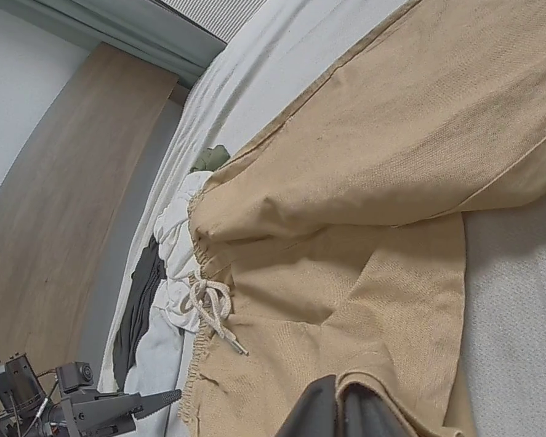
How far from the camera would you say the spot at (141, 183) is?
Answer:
It's about 117.0 centimeters away.
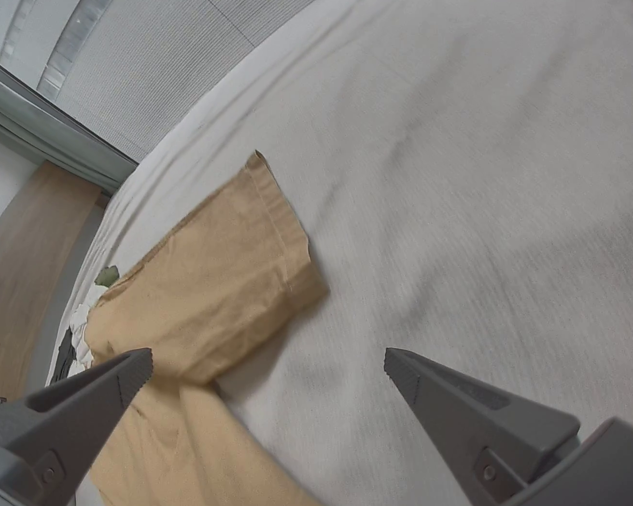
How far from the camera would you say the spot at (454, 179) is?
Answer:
It's about 15.2 centimeters away.
